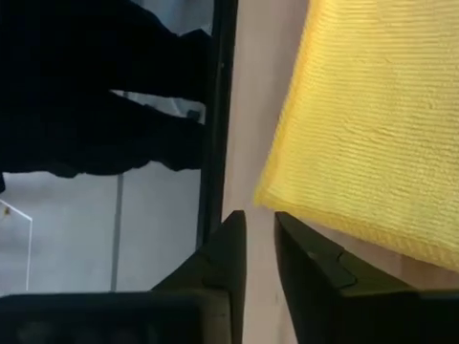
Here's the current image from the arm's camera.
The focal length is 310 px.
How much should the claw move across and up or down to aim at the yellow cloth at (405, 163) (centimetres)?
Answer: 5.3cm to the right, 1.7cm up
How much more must the gripper move forward for its fingers to be level with the yellow cloth (centimetres)?
Answer: 1.5cm
